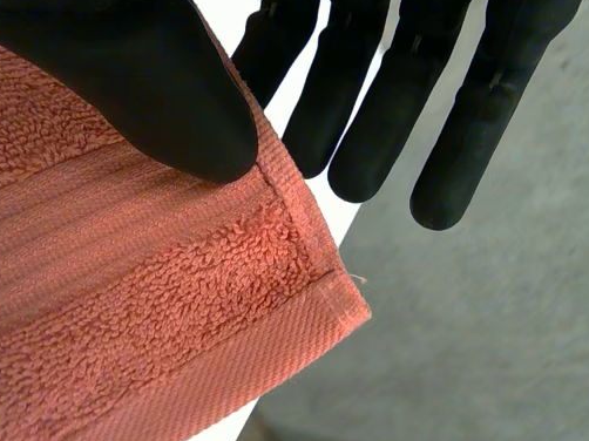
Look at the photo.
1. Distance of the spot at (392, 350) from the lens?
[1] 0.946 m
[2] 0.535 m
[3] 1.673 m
[1] 0.946 m
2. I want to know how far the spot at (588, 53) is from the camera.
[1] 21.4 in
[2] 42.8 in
[1] 21.4 in
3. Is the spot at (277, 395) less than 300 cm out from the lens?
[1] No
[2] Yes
[2] Yes
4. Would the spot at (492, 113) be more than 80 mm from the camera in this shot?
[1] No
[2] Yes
[2] Yes
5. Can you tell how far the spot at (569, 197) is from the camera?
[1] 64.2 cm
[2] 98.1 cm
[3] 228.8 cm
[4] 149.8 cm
[1] 64.2 cm
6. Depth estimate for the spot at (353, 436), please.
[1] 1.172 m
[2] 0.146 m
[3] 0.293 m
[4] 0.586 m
[1] 1.172 m
